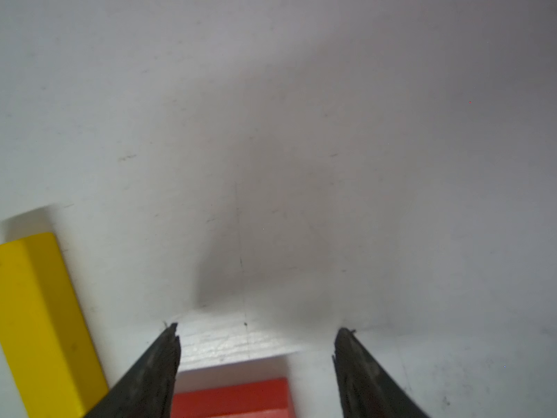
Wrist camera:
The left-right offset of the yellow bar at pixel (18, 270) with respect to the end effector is 4.1 inches left.
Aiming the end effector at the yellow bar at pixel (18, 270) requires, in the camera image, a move up.
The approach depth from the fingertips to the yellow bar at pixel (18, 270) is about 0.6 inches.
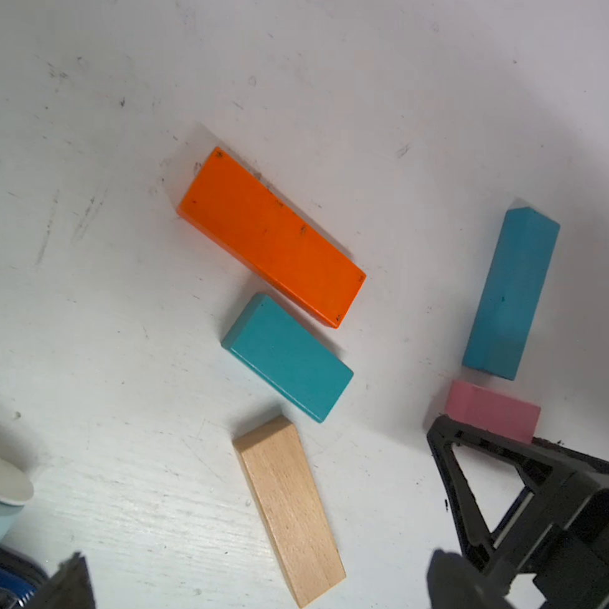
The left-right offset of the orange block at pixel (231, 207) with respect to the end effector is 0.6 inches left.
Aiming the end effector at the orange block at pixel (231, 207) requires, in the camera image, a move up.
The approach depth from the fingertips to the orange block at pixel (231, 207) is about 4.7 inches.
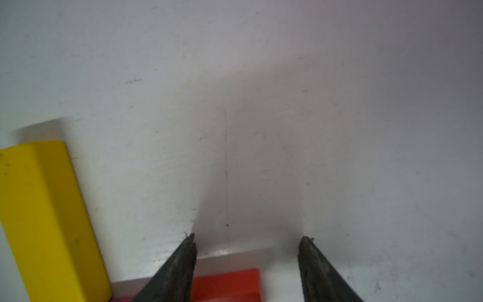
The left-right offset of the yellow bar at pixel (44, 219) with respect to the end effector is 3.9 inches left.
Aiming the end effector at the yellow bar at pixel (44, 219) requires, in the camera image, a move up.
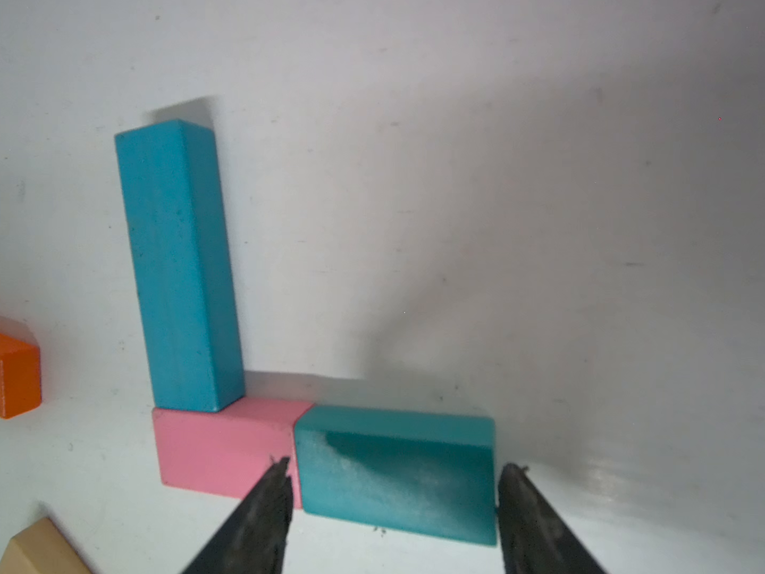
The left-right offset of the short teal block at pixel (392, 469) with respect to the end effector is 0.1 inches left.
